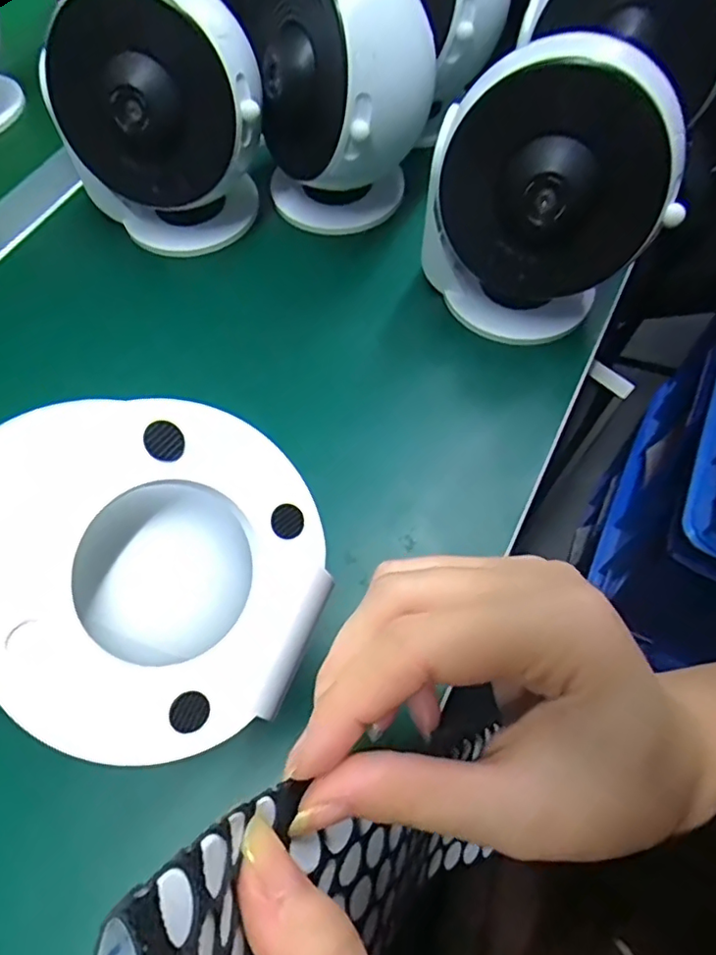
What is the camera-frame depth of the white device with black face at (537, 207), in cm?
28.5
